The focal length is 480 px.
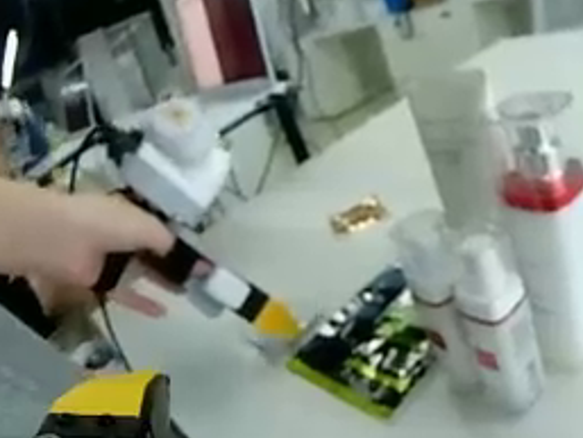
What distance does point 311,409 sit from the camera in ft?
1.063

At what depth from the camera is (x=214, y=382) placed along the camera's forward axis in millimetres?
396

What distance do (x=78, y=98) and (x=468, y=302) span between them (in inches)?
63.62

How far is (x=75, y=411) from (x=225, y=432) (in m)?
0.267

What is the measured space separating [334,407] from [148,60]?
475.2 centimetres

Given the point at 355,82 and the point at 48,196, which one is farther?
the point at 355,82

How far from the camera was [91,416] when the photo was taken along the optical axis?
0.094 m

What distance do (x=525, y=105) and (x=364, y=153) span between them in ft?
1.783

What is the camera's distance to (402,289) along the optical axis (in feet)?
1.292

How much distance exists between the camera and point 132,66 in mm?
4575

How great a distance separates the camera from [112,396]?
0.104m

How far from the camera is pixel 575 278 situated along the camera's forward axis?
214mm

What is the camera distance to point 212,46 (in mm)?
910

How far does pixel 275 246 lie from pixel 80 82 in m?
1.271

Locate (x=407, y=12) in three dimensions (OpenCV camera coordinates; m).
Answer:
(0.719, -1.353, 2.866)

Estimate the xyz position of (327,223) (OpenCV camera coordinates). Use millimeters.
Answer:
(44, 5, 577)

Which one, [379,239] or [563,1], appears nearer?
[379,239]

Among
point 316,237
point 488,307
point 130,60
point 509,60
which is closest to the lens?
point 488,307

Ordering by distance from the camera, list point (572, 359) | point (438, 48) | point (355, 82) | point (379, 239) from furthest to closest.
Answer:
1. point (355, 82)
2. point (438, 48)
3. point (379, 239)
4. point (572, 359)

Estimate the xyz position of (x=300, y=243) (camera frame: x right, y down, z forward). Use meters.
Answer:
(0.010, 0.029, 0.561)

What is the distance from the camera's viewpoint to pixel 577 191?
0.198m

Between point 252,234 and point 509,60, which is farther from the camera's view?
point 509,60

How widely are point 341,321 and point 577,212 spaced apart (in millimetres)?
233
